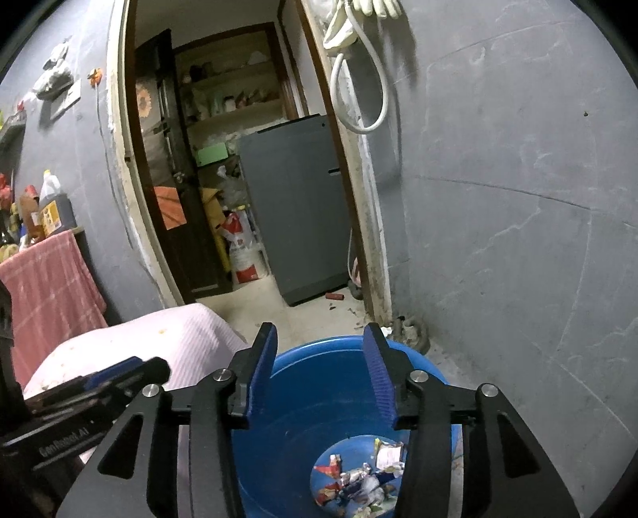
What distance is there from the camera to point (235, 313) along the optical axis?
1336 mm

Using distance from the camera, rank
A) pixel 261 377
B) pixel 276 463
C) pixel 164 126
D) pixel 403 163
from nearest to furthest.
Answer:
pixel 261 377, pixel 276 463, pixel 403 163, pixel 164 126

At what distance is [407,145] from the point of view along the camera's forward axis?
2.019 ft

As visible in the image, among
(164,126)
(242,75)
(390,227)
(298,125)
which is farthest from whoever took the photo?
(242,75)

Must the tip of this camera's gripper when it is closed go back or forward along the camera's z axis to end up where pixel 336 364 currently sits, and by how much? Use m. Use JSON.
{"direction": "forward", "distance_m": 0.206}

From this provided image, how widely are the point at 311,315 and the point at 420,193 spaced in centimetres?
75.3

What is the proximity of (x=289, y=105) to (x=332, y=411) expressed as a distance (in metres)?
1.949

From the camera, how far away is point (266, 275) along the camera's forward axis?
1699mm

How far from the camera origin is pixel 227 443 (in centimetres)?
5.1

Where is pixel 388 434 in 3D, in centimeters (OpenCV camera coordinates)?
(13.6, 32.0, 37.0)

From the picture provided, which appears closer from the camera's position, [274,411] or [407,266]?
[274,411]

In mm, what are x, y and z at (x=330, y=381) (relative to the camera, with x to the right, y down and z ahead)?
(22, 181, 351)

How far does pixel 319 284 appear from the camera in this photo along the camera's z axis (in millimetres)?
1235

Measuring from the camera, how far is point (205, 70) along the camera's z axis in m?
1.380

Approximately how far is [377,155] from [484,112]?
0.404 metres

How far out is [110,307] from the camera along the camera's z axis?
2.091ft

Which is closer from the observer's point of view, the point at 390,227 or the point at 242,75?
the point at 390,227

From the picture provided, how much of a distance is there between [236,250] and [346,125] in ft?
4.061

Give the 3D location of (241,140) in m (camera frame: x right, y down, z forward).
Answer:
(-0.316, -0.527, 0.906)

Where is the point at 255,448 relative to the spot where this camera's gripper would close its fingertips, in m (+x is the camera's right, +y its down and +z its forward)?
(-0.086, 0.219, 0.136)

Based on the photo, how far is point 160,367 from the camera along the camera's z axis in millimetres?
124

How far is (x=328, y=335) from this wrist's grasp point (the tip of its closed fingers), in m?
0.898

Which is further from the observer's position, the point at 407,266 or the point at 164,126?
the point at 164,126

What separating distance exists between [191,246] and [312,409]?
4.560ft

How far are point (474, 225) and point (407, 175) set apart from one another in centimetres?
29.1

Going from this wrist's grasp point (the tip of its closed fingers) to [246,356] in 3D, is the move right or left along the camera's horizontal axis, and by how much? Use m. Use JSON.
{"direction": "left", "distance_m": 0.030}

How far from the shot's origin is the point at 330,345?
0.330 m
